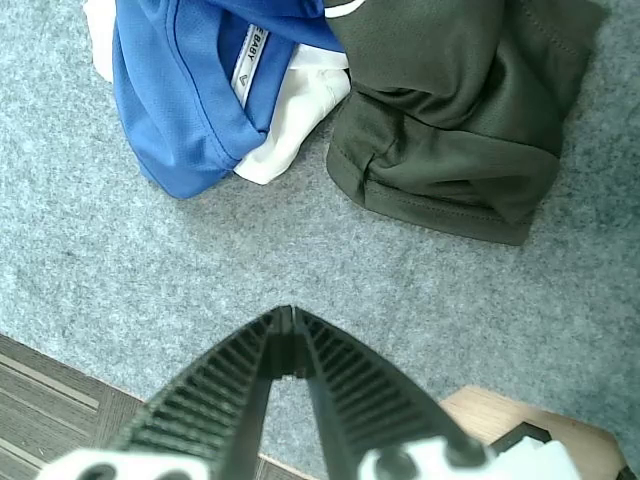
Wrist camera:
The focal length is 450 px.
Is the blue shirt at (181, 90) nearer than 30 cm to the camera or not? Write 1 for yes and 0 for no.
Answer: 1
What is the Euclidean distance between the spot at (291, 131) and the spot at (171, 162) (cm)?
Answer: 6.3 cm
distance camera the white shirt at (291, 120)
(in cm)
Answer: 23.5 cm
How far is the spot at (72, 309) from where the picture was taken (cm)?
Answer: 30.6 cm
